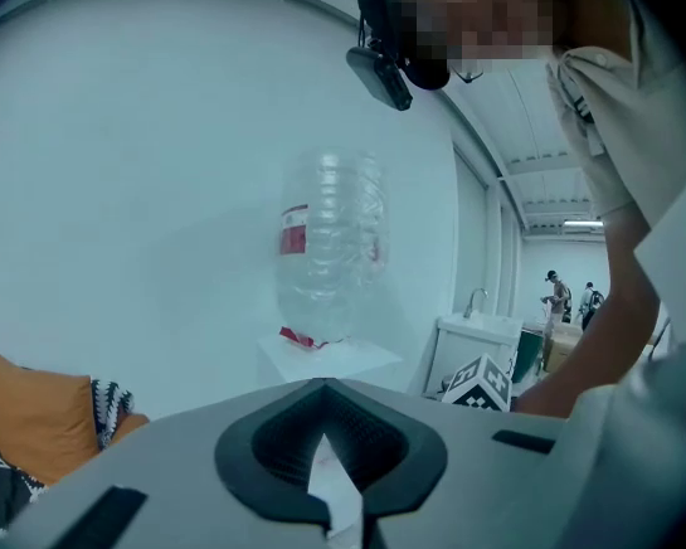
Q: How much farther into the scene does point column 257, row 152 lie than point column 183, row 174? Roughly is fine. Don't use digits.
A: eleven centimetres
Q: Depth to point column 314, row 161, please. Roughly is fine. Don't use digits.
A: thirty-eight centimetres
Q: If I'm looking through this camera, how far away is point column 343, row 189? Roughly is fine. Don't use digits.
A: thirty-nine centimetres
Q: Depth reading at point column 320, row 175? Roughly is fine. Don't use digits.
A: thirty-eight centimetres
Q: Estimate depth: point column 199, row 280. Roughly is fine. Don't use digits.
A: forty centimetres
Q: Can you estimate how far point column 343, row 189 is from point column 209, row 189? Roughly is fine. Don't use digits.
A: thirty-four centimetres
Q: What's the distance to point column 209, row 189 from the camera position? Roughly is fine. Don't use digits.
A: forty centimetres
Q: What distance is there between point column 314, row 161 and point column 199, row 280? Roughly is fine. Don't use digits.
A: forty centimetres
